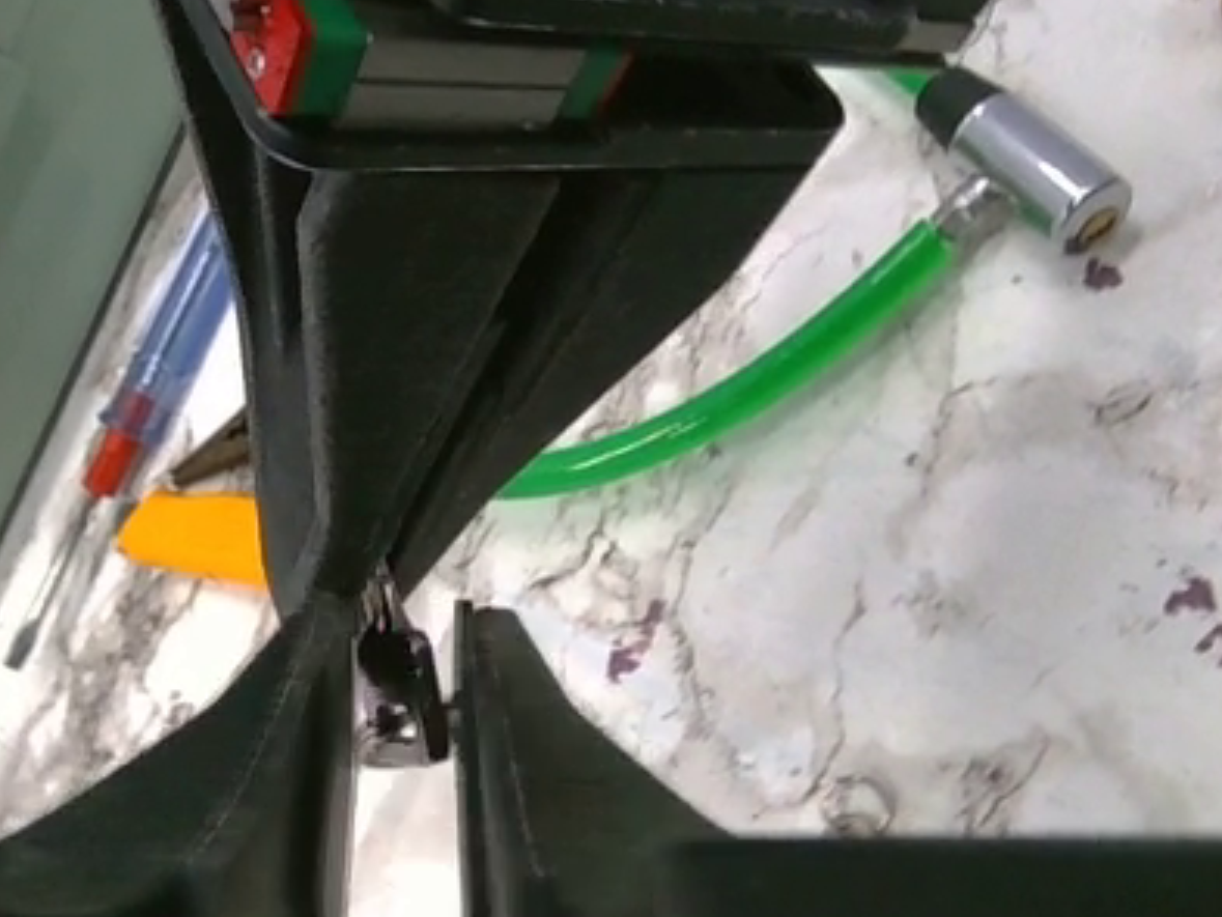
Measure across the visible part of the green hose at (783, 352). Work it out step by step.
Physical size ≈ 11.9 cm
Endpoints: (555, 493), (955, 247)
Size in the image = √((955 - 555)² + (493 - 247)²) = 470 px
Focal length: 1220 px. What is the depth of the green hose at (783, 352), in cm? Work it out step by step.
Depth = focal length · physical size / size in the image = 1220 · 11.9 / 470 = 30.9 cm
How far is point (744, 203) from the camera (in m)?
0.12
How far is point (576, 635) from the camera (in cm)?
34.1
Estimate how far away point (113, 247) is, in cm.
50.7
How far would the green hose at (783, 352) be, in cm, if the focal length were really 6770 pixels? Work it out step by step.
Depth = focal length · physical size / size in the image = 6770 · 11.9 / 470 = 171.4 cm
